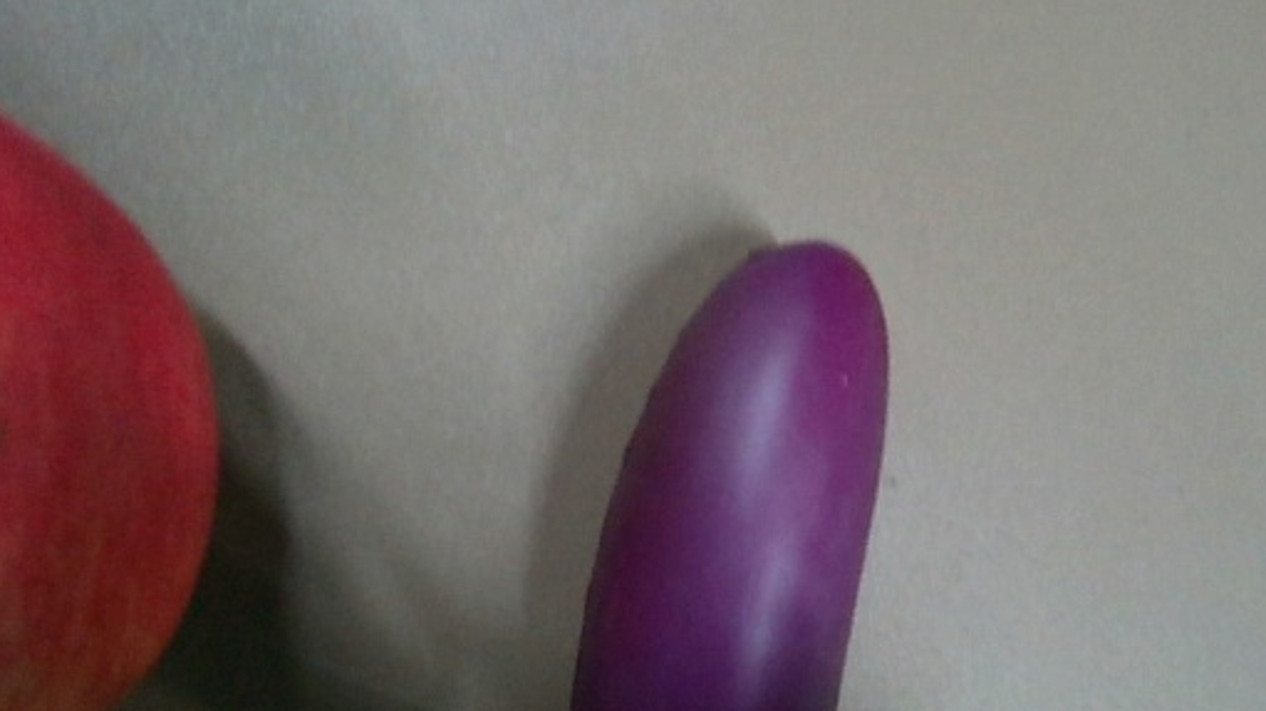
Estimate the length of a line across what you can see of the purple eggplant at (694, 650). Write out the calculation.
True size: about 3.7 cm
Edge pixels: (584, 638), (840, 667)
Size in pixels = sqrt((840 - 584)^2 + (667 - 638)^2) = 258 px
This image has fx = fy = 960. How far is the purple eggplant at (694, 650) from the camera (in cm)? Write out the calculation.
Distance = focal length * true size / size in pixels = 960 * 3.7 / 258 = 13.8 cm
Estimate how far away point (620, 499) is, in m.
0.137
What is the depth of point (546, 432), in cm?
14.9
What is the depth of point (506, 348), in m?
0.145
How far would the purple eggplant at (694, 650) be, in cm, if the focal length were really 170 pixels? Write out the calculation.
Distance = focal length * true size / size in pixels = 170 * 3.7 / 258 = 2.4 cm
